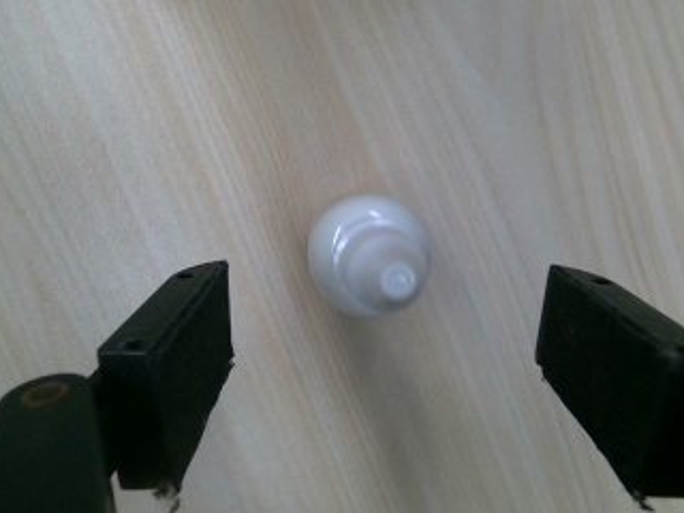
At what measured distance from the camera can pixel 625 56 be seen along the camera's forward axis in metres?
0.17

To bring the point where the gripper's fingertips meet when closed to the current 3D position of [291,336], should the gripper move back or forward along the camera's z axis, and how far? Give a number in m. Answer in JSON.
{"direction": "forward", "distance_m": 0.057}

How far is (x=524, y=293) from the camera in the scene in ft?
0.58

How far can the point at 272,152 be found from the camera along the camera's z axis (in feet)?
0.52

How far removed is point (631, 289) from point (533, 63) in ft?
0.31

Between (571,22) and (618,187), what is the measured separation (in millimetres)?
62

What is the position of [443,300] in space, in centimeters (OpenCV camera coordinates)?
(3.8, 1.6, 17.4)

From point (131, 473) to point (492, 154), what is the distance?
14.8 cm

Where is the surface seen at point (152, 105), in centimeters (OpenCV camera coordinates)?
(-6.3, -5.0, 15.3)

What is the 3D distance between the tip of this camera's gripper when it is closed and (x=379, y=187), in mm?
62

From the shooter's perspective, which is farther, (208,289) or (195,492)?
(195,492)

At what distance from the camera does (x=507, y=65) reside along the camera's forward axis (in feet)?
0.54

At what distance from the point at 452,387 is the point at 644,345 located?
0.381 feet

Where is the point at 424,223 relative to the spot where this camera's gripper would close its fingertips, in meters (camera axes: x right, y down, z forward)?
(0.022, -0.018, 0.056)

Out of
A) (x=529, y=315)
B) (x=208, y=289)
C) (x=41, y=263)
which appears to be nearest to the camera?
(x=208, y=289)

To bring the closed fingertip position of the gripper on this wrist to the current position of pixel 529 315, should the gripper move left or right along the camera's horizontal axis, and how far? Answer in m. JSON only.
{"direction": "right", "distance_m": 0.063}

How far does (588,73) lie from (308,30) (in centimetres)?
10.1

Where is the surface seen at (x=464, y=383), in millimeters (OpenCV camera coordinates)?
(47, 49, 179)

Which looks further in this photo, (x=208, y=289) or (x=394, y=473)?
(x=394, y=473)

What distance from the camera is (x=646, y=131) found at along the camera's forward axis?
0.17 m

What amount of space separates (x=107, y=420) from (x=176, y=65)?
12.4 cm

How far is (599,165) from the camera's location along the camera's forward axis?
0.17 m

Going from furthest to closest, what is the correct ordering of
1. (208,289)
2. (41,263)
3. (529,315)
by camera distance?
(529,315), (41,263), (208,289)

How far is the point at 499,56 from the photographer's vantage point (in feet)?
0.54

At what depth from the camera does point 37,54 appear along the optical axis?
147mm

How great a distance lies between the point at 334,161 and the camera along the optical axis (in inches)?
6.39

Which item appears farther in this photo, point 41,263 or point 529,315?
point 529,315
